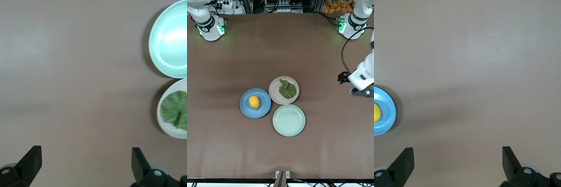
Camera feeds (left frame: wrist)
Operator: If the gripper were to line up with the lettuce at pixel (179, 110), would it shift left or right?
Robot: right
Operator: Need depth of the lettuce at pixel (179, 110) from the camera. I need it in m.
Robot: about 0.467 m
